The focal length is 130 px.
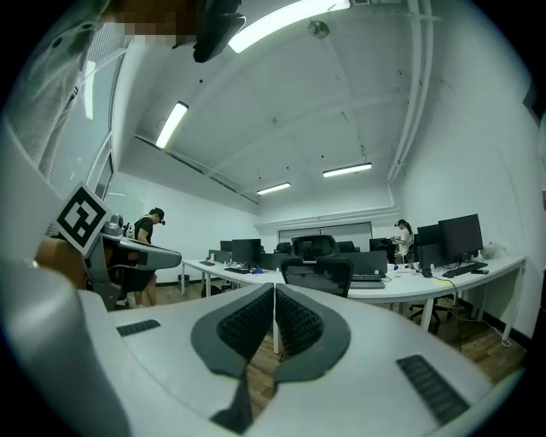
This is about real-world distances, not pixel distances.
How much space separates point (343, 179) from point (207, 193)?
470.4 cm

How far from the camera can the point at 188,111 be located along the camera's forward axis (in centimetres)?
185.5

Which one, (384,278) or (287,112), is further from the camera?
(287,112)

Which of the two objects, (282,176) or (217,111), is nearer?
(217,111)

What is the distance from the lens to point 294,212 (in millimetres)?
5000

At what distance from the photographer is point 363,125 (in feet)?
6.88

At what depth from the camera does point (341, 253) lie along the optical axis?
1.40 meters

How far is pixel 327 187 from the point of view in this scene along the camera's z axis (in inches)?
173.13

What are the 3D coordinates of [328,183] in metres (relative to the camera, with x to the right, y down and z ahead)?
(1.973, -1.282, 4.375)

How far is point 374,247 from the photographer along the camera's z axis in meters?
3.04

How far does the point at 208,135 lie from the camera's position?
259.5 centimetres

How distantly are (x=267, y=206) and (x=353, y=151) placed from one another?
12.963 ft

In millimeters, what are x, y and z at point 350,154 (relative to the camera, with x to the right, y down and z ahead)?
(2105, -1766, 3069)

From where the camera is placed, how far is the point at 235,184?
4.88 metres

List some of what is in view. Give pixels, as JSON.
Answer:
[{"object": "table", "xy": [444, 282]}]

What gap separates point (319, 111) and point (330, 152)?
52.83 inches

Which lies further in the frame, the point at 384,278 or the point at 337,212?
the point at 337,212

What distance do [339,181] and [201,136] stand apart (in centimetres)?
441.5
